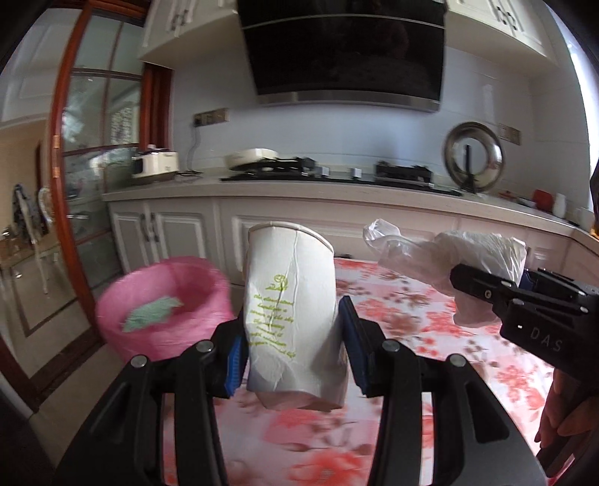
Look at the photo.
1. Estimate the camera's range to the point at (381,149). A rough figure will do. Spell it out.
One hundred two centimetres.
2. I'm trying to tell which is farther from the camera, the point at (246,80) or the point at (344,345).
The point at (246,80).
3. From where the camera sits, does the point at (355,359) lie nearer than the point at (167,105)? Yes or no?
Yes.
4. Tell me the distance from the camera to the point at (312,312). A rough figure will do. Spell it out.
Ten centimetres.
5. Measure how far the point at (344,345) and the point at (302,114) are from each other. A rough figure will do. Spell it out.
One hundred twenty centimetres.
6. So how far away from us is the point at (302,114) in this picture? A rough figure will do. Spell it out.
One hundred five centimetres.
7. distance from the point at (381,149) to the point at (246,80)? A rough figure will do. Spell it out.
Eighty-four centimetres.
